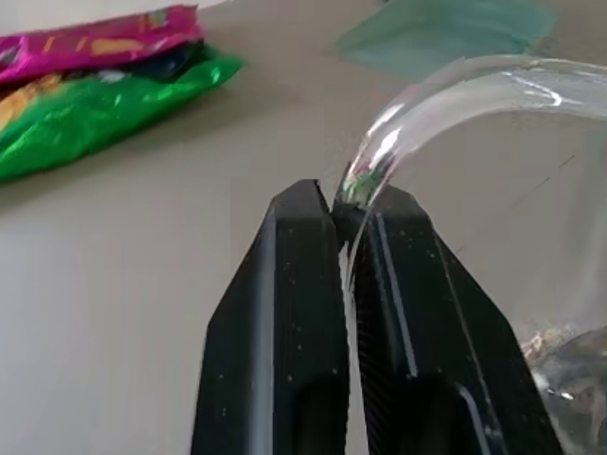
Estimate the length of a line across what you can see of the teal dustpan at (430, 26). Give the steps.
Actual size: about 16.6 cm
Edges: (339, 51), (532, 0)
Size in pixels = sqrt((532 - 339)^2 + (51 - 0)^2) = 200 px
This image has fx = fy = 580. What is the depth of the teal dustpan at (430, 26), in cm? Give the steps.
Depth = focal length * actual size / size in pixels = 580 * 16.6 / 200 = 48.1 cm
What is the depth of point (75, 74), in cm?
38.5
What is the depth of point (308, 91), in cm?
41.4
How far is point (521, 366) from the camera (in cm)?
6.2
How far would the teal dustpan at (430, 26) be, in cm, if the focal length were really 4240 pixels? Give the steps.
Depth = focal length * actual size / size in pixels = 4240 * 16.6 / 200 = 351.9 cm
